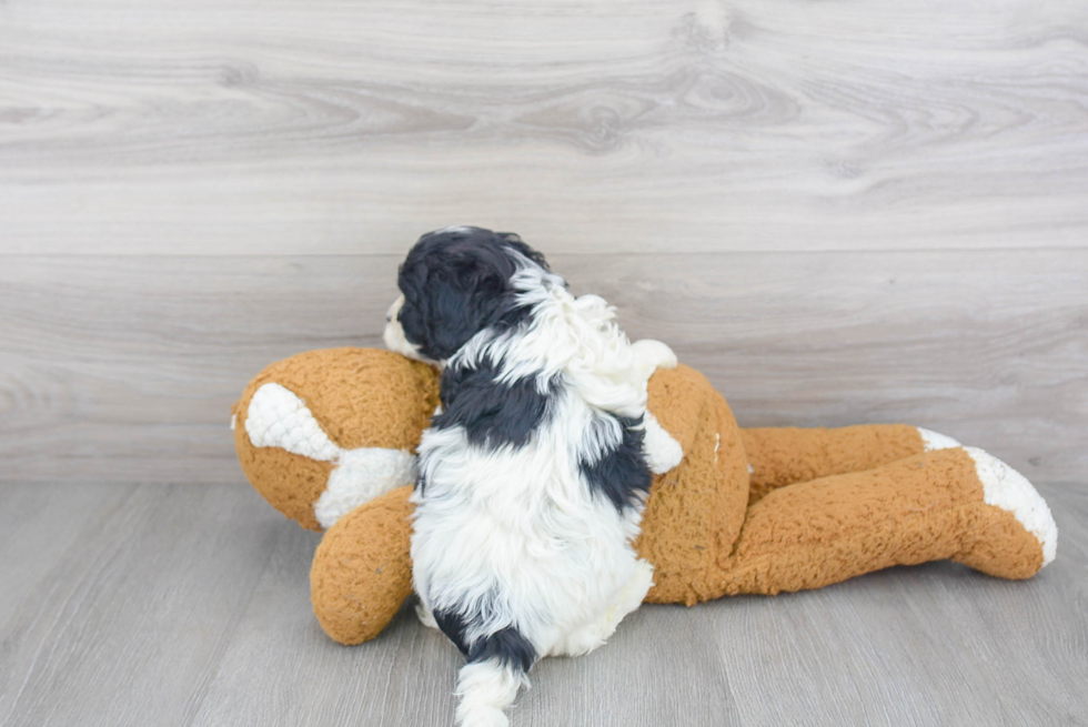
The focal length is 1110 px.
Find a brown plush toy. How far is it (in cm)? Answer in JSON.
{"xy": [688, 515], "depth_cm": 89.3}
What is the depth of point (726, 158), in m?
1.023
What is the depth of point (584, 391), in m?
0.810
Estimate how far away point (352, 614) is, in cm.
83.3
